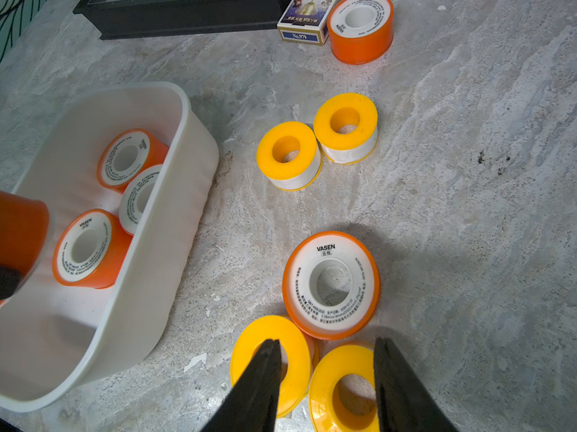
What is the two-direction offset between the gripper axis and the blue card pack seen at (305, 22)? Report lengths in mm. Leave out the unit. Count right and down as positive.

(-22, -146)

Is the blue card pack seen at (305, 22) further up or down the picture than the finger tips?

up

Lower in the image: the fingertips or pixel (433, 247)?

the fingertips

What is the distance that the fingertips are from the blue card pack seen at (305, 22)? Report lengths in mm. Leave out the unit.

312

